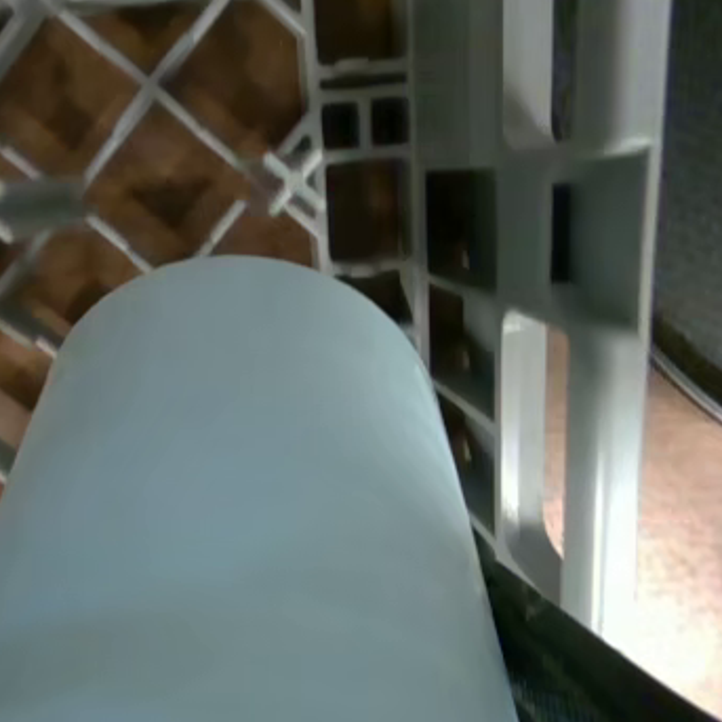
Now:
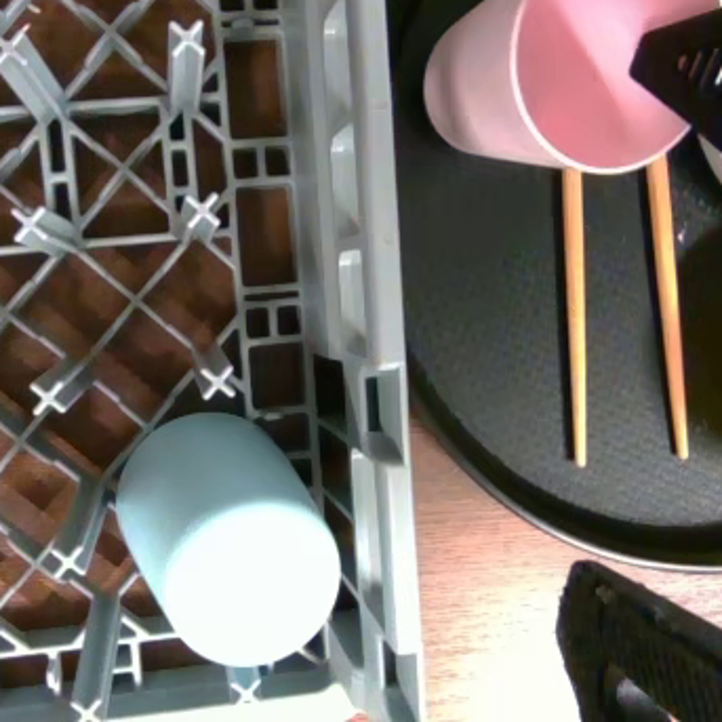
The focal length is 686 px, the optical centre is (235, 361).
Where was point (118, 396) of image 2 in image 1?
[128, 243]
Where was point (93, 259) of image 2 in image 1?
[83, 24]
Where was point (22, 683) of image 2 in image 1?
hidden
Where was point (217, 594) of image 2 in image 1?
hidden
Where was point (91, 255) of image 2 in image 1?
[79, 17]
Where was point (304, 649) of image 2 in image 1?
hidden
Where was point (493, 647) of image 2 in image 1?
[648, 596]
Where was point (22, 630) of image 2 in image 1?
hidden
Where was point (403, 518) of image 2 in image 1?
[626, 433]
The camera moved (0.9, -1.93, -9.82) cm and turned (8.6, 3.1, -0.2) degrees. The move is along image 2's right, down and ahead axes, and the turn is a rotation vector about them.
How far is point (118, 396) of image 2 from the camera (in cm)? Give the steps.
Same point in image 1: (128, 243)
Lens distortion: small
With the camera's turn undone = (128, 243) rotated by (-8.6, -3.1, 0.2) degrees = (92, 346)
Parallax in y = 346 − 396 = -50 px
Pixels from centre = 346 − 361 = -15 px
Depth = (focal length × move down − pixels from centre × move ahead) ÷ parallax = (686 × (-1.93) − (-15) × (-9.82)) ÷ (-50) = (-1323.98 − 147.3) ÷ (-50) = -1471.28 ÷ (-50) = 29.4 cm
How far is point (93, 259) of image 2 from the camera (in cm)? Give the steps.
Same point in image 1: (83, 24)
Lens distortion: small
With the camera's turn undone = (83, 24) rotated by (-8.6, -3.1, 0.2) degrees = (55, 140)
Parallax in y = 140 − 259 = -119 px
Pixels from centre = 140 − 361 = -221 px
Depth = (focal length × move down − pixels from centre × move ahead) ÷ parallax = (686 × (-1.93) − (-221) × (-9.82)) ÷ (-119) = (-1323.98 − 2170.22) ÷ (-119) = -3494.2 ÷ (-119) = 29.4 cm
